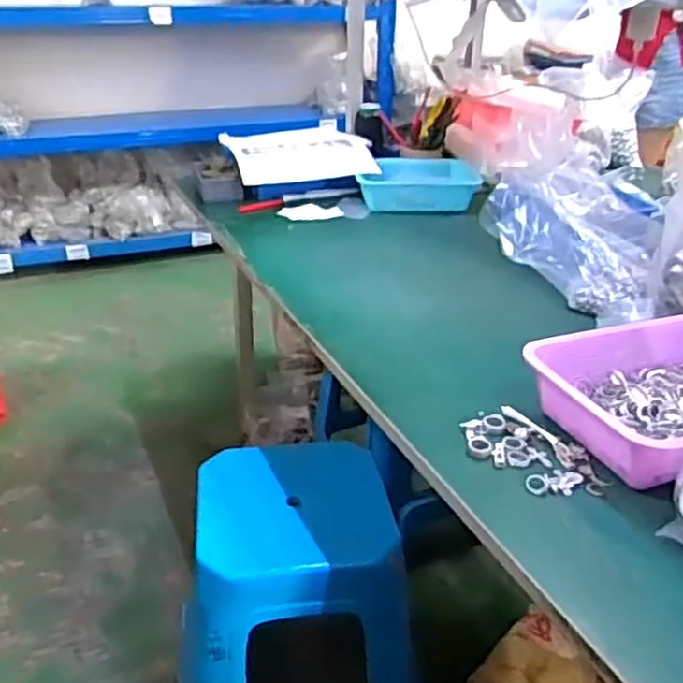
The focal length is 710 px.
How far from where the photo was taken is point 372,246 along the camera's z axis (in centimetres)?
134.6

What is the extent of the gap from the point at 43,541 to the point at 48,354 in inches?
36.37

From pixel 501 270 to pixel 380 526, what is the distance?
1.577 ft

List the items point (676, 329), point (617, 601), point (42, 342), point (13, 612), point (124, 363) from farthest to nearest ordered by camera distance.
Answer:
point (42, 342) > point (124, 363) > point (13, 612) > point (676, 329) > point (617, 601)

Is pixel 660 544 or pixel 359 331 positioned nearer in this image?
pixel 660 544

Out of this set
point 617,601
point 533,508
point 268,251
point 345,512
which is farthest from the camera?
point 268,251

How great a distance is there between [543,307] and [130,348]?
1645 millimetres

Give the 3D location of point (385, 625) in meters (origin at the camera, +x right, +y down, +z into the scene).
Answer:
(0.064, 0.416, 1.040)

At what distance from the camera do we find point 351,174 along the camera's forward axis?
1521 millimetres

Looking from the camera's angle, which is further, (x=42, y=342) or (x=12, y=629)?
(x=42, y=342)

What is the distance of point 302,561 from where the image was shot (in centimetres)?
96.6

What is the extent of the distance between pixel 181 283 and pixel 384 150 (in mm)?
1427

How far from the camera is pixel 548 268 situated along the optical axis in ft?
3.760

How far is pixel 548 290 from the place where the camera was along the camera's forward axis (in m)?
1.128

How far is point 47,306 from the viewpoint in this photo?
2710 millimetres

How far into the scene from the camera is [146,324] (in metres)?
2.536

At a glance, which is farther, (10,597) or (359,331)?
(10,597)

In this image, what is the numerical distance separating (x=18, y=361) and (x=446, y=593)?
1.588m

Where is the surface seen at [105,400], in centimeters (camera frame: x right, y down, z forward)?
(-69.8, 17.6, 209.7)

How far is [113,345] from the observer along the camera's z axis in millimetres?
2398

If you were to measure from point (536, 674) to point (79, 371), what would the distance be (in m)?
1.581

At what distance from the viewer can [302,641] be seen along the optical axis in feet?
4.375

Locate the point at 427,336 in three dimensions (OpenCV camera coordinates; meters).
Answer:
(0.126, -0.008, 1.048)
